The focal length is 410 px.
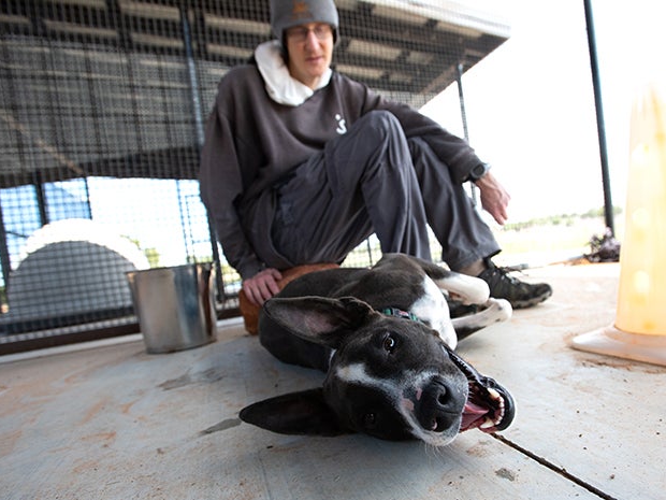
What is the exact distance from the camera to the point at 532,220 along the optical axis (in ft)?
14.4

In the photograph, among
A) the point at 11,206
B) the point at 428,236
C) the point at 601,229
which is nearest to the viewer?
the point at 428,236

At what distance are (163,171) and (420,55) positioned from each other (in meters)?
2.81

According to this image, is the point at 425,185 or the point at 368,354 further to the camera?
the point at 425,185

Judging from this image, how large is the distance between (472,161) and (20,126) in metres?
3.35

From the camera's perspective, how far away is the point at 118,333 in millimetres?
3242

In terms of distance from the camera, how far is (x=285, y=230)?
2.38 metres

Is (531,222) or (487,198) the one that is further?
(531,222)

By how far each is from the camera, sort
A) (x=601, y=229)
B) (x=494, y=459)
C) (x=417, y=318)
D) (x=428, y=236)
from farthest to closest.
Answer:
1. (x=601, y=229)
2. (x=428, y=236)
3. (x=417, y=318)
4. (x=494, y=459)

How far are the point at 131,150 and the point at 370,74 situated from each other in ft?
7.95

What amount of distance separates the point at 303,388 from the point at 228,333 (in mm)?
1578

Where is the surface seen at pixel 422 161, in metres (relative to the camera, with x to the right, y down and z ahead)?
(0.51, -0.49, 2.30)

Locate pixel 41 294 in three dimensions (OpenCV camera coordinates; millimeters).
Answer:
(-2284, 346, 3327)

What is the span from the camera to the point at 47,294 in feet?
10.9

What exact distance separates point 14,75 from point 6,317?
1826mm

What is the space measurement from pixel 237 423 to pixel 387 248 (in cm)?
115

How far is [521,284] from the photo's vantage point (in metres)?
2.22

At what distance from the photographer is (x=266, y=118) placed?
96.1 inches

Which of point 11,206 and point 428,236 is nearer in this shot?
point 428,236

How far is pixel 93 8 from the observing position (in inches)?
139

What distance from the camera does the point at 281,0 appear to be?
2306 mm

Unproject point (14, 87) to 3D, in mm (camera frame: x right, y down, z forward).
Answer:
(-2395, -1222, 3202)

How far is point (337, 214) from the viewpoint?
224 centimetres
